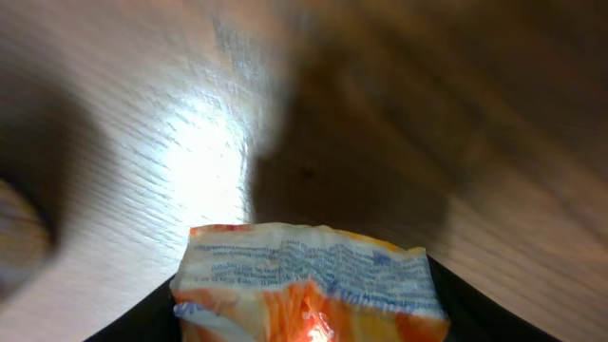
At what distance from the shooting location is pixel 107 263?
13.3 cm

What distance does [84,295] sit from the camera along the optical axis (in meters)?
0.142

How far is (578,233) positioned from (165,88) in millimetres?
159

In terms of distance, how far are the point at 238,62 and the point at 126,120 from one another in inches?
1.78

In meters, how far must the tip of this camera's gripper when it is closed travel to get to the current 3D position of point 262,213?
0.034

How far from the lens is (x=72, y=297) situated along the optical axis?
0.470 ft

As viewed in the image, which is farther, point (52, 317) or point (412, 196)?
point (52, 317)

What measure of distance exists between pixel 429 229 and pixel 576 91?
0.211ft

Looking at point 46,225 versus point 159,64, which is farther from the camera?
point 46,225

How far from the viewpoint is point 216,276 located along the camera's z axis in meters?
0.071

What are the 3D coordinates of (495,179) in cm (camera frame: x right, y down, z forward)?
(6.9, 0.3, 10.9)

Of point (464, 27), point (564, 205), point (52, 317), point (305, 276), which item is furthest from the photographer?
point (52, 317)

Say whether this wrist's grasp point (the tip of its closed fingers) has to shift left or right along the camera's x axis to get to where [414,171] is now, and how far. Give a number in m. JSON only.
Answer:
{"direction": "right", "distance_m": 0.040}

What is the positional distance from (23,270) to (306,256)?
11.5 cm

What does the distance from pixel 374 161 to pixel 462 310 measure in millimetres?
55

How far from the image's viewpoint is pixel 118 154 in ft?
0.368

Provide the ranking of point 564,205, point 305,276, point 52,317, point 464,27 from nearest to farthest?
point 305,276
point 464,27
point 564,205
point 52,317

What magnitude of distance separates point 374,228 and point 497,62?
0.227 feet

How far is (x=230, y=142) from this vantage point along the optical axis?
108 mm

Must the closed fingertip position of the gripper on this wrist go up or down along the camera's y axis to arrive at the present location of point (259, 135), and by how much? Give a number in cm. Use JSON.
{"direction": "up", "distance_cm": 4.7}

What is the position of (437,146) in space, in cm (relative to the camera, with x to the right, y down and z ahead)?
(4.7, -0.8, 10.5)

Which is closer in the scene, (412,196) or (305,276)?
(305,276)

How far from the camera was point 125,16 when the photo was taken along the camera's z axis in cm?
9.3

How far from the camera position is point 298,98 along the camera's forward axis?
101mm

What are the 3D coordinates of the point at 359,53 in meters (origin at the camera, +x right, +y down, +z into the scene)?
(0.018, -0.036, 0.094)

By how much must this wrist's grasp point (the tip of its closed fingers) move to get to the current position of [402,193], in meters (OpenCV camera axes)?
(0.037, -0.026, 0.018)

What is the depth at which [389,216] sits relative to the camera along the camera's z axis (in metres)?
0.117
